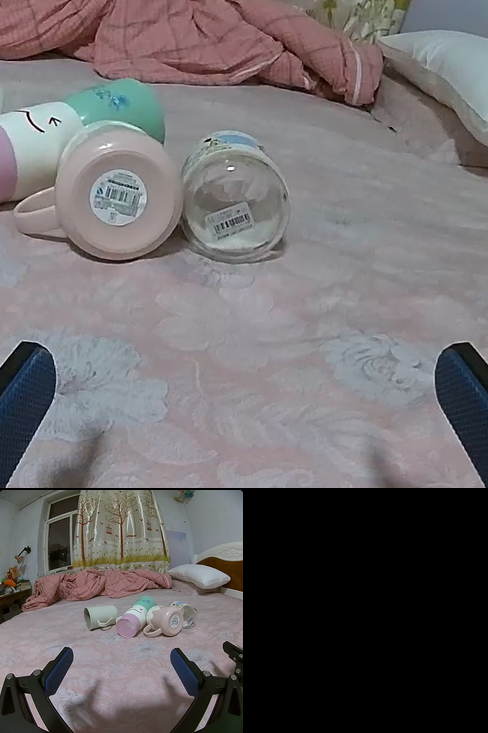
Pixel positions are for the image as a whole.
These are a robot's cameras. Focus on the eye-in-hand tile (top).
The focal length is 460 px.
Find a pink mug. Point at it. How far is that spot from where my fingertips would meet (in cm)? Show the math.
Where the fingertips would meet: at (250, 339), depth ~ 12.9 cm
Pink mug: at (116, 194), depth ~ 27.0 cm
Forward = object depth - fingertip depth = 27.0 - 12.9 = 14.1 cm
Right of the fingertips ~ -7.9 cm
Down from the fingertips ~ -4.8 cm
Total distance = sqrt(forward**2 + right**2 + down**2) = sqrt(14.1**2 + (-7.9)**2 + (-4.8)**2) = 16.9 cm
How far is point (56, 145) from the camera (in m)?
0.331
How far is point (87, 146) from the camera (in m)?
0.265
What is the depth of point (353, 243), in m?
0.395
